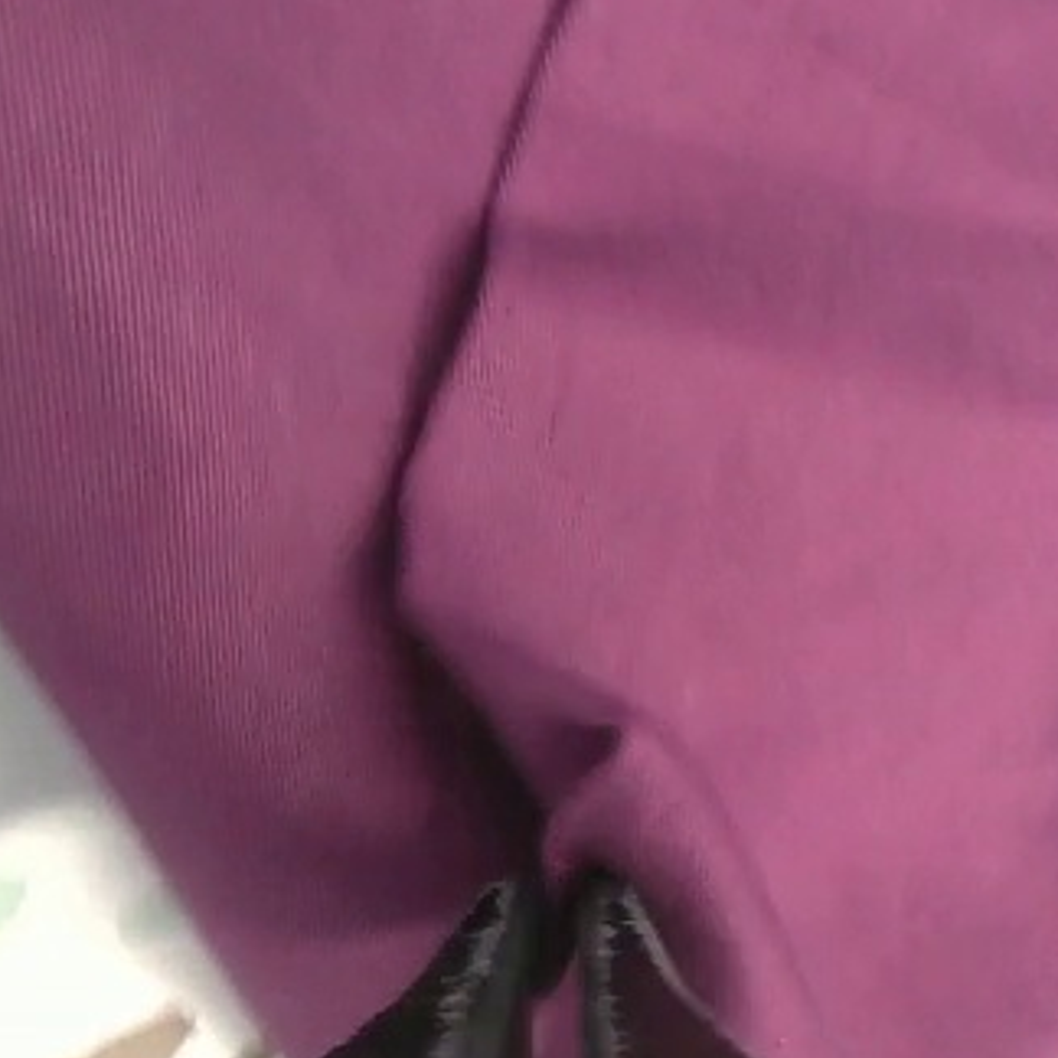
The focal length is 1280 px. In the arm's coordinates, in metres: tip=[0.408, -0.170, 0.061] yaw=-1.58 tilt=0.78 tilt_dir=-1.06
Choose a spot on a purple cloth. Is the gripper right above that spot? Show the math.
Purple cloth: pixel (824, 494)
Where the gripper would land: (457, 814)
Error right in the image ≈ 0.060 m
Error up in the image ≈ 0.032 m
Image right, in the arm's axes = (cos(yaw), sin(yaw)) = (cos(-1.58), sin(-1.58)) = (-0.009, -1.000)
Image up, in the arm's axes = (-sin(yaw), cos(yaw)) = (1.000, -0.009)
Move = error right × image right + error up × image up = 0.060 × (-0.009, -1.000) + 0.032 × (1.000, -0.009) = (0.031, -0.060) m
Goal = tip + move = (0.408, -0.170) + (0.031, -0.060) = (0.439, -0.230) m
Distance to move = √(0.031² + (-0.060)²) = 0.068 m
Lined up (within 0.02 m)? 0.068 ≥ 0.02, so no
